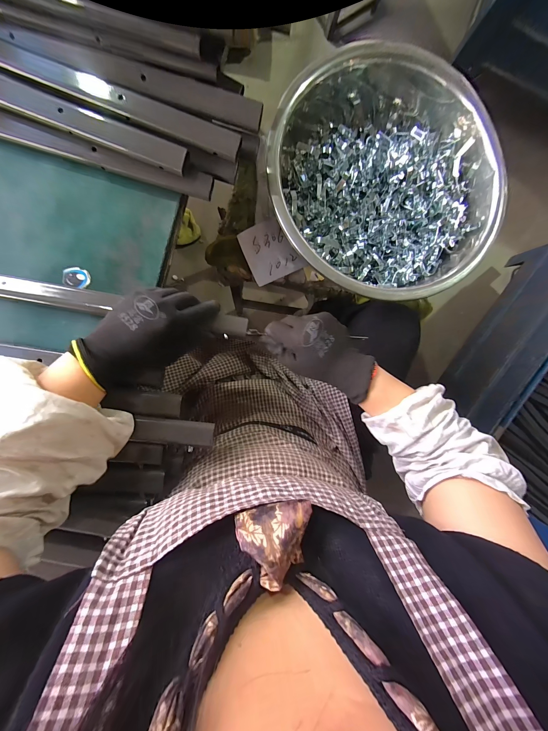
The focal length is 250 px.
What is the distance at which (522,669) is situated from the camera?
15.3 centimetres

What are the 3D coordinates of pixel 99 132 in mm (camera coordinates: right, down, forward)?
(-201, -268, 293)

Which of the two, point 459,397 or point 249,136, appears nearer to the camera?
point 249,136

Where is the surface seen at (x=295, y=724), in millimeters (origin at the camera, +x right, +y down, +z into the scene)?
(11, 183, 130)

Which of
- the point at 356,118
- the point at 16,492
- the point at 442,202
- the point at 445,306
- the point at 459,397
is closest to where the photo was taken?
the point at 16,492

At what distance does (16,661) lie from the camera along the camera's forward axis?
0.479 ft

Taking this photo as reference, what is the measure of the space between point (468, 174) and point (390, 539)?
0.603 metres

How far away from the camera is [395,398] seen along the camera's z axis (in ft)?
1.028

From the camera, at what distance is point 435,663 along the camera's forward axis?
0.478 ft

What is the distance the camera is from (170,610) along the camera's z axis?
160 millimetres

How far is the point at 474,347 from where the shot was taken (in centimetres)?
98.1

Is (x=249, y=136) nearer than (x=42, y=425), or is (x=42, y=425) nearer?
(x=42, y=425)

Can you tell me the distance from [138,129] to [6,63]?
15.4 centimetres

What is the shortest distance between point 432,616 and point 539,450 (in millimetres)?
1293

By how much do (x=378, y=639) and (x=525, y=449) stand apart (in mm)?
1298

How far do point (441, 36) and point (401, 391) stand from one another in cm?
163.7

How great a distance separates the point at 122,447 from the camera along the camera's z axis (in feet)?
0.961

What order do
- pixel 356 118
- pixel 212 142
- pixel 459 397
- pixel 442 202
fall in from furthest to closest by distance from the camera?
1. pixel 459 397
2. pixel 356 118
3. pixel 442 202
4. pixel 212 142

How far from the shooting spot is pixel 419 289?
1.277 ft

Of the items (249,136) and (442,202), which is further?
(442,202)

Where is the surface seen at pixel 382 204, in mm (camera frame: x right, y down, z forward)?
(188, -279, 440)

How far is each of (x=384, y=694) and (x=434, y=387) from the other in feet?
0.902

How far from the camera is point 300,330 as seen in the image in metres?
0.296
